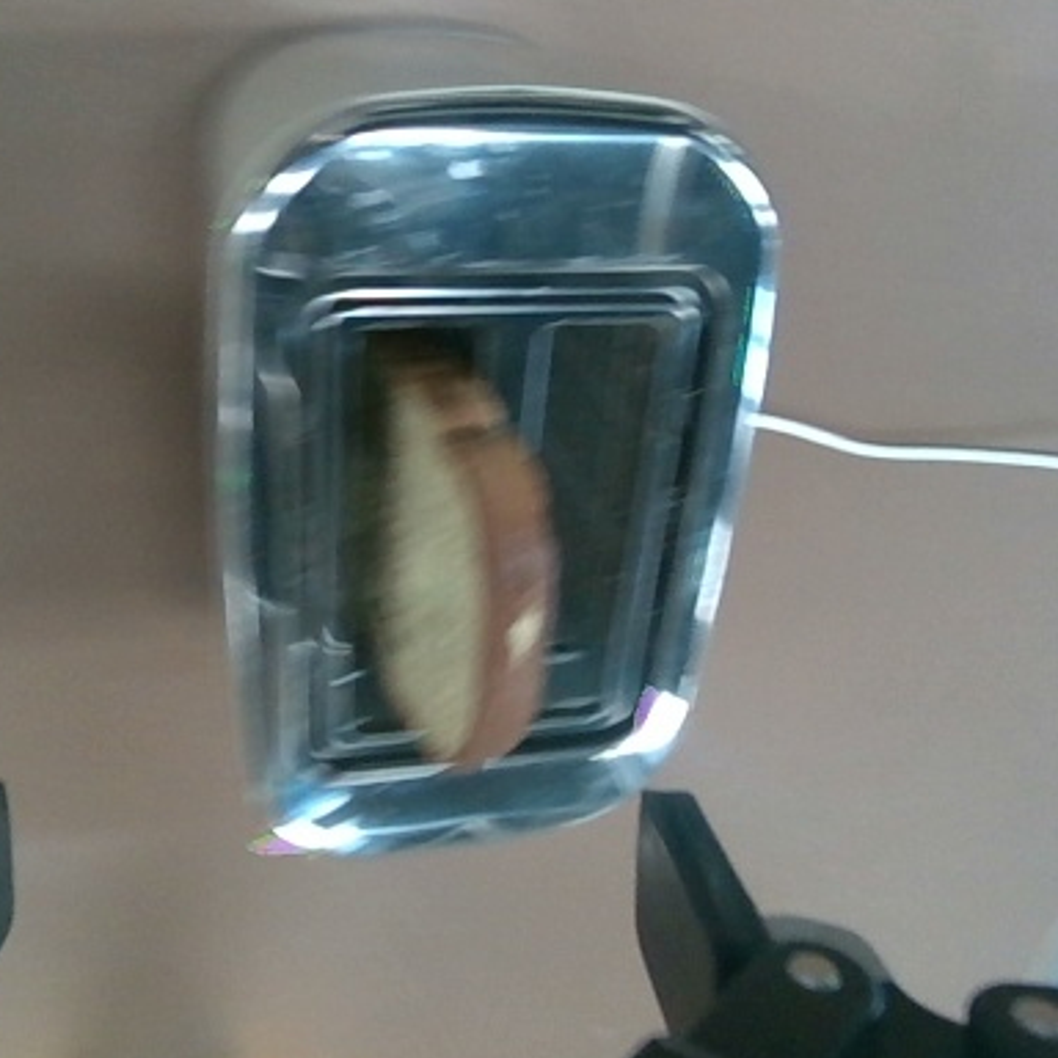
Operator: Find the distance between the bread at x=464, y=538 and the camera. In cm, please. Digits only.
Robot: 26.7
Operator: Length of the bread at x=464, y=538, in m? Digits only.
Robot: 0.107
